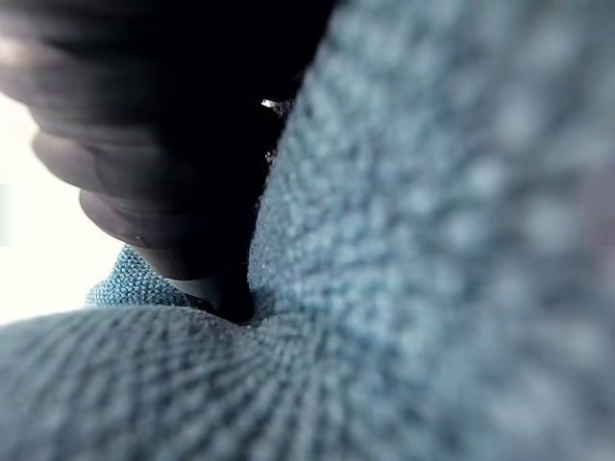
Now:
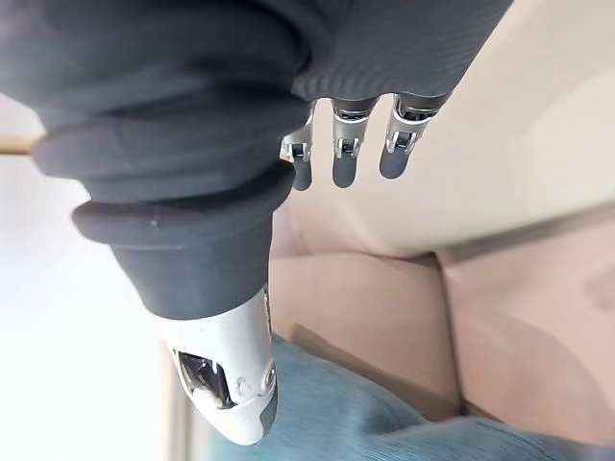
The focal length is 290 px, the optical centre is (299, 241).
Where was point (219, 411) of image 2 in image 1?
moved
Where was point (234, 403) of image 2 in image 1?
moved
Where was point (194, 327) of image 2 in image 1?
moved
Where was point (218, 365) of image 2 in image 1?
moved
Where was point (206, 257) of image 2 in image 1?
moved
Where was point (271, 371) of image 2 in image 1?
moved
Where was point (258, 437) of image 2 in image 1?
moved
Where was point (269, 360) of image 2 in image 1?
moved
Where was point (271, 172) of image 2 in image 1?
on the gripper
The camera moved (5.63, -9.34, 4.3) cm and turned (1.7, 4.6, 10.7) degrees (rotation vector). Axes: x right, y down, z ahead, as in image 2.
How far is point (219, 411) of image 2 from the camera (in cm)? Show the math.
In image 1: it moved, so can't triangulate
Depth ~ 8.1 cm
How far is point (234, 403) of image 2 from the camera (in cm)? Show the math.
In image 1: it moved, so can't triangulate
Depth ~ 8.1 cm
